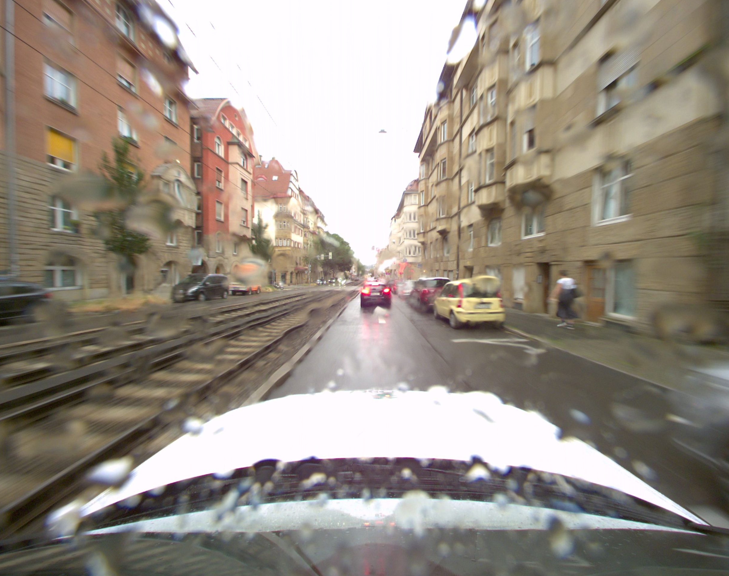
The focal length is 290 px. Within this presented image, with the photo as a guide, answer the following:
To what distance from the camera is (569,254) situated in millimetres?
10017

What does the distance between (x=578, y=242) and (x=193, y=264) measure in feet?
91.8

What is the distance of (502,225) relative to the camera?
15.0 m

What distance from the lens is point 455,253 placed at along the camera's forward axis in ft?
77.3

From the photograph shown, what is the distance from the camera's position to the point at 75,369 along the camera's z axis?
5.24m

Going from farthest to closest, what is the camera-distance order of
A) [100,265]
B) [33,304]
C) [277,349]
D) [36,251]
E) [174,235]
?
[174,235]
[100,265]
[36,251]
[33,304]
[277,349]

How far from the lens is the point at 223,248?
1261 inches

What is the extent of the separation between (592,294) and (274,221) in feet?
177

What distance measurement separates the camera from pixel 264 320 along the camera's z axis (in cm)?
1059

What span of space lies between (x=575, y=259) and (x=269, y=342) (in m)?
10.0

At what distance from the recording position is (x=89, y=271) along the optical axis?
1694cm

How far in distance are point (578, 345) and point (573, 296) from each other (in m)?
2.57

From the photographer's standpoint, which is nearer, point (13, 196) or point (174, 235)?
point (13, 196)

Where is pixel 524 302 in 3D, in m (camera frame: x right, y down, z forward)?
(6.99, 0.63, 12.63)

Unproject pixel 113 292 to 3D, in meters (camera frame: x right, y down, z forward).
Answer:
(-15.48, 0.27, 18.29)

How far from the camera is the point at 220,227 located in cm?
3146

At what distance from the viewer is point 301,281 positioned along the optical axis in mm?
67984

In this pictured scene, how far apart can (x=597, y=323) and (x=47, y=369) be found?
1303cm

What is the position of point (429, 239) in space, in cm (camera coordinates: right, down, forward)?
(775, -577, 3468)

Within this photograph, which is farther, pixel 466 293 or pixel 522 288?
pixel 522 288

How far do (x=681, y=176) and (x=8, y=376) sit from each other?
12.9 meters

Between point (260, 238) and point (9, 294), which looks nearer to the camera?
point (9, 294)

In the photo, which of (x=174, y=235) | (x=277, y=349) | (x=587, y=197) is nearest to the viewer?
(x=277, y=349)
